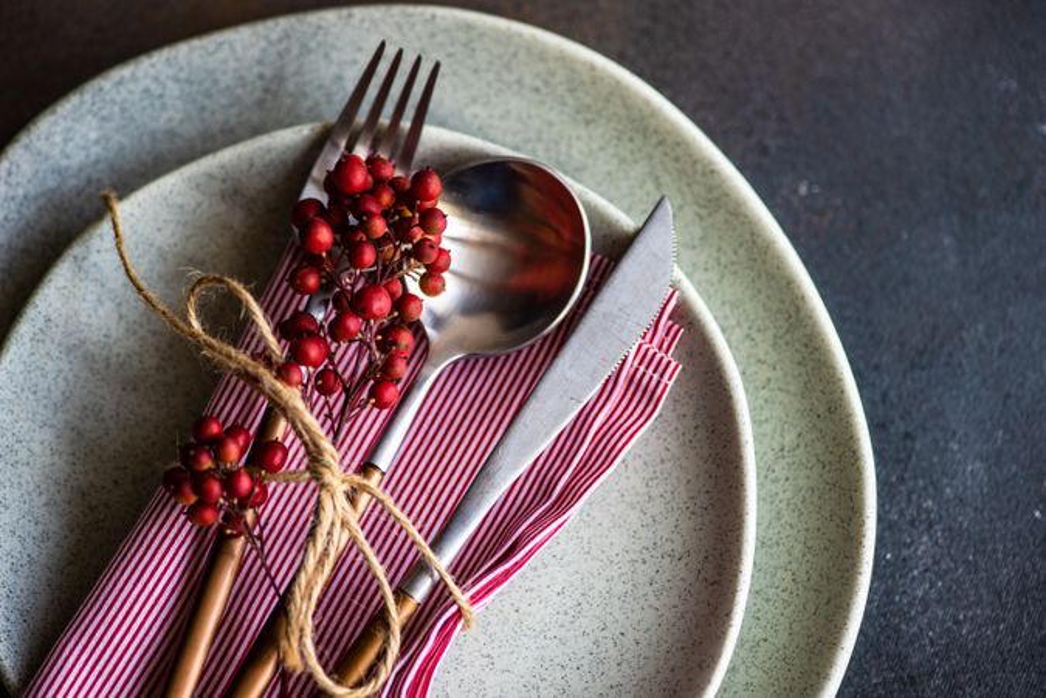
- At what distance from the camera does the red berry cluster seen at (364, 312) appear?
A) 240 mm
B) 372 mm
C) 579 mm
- B
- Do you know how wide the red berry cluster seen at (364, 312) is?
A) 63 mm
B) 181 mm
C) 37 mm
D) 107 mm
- C
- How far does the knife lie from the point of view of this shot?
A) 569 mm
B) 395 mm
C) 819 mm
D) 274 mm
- B
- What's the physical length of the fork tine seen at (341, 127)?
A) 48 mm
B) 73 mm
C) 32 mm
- A
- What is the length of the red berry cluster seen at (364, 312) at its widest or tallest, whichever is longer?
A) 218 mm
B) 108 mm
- B
